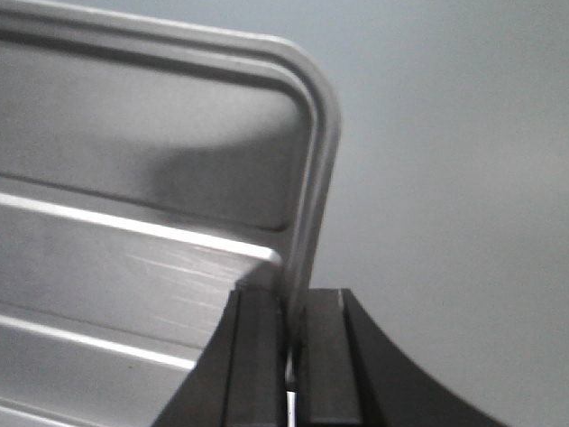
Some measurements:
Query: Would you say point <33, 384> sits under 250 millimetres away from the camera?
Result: Yes.
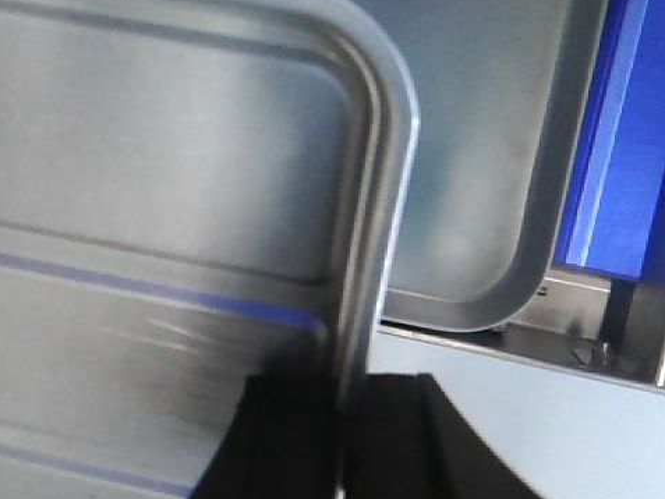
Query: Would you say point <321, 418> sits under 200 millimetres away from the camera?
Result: Yes.
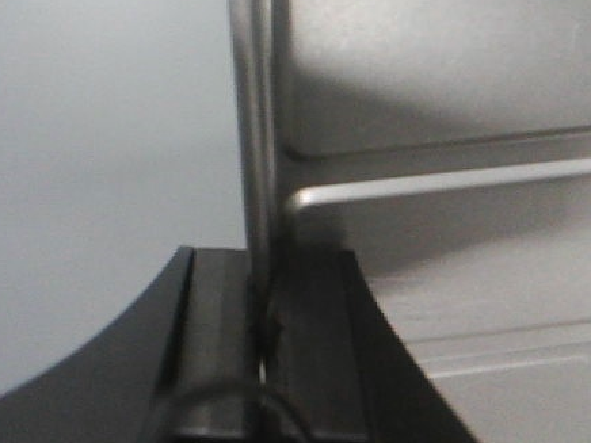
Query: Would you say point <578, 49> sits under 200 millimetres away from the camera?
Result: Yes.
